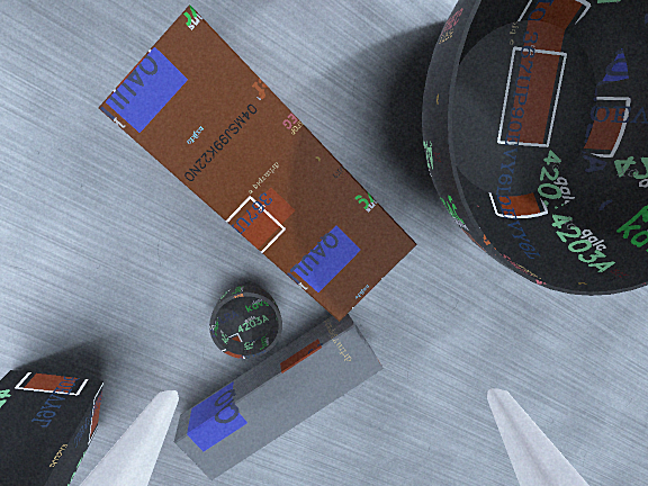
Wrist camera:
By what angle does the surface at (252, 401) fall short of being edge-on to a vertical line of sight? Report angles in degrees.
89
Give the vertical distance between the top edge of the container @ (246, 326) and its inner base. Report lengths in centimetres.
1.3
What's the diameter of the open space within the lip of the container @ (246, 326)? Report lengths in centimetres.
3.3
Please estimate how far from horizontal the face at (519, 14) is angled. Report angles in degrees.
47
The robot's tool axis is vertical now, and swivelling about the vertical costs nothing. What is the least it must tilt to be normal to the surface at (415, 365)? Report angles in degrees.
0
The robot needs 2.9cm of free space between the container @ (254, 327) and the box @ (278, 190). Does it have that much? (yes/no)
No
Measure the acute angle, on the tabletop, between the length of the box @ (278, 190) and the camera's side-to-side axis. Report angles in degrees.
45
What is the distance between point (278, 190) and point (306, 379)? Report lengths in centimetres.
9.9
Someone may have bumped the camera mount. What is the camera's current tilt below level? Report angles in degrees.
73
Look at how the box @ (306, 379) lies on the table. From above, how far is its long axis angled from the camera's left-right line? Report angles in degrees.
32
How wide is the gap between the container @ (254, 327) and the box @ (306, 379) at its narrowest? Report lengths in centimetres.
1.0
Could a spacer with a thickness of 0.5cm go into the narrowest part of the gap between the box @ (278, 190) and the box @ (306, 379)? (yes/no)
Yes
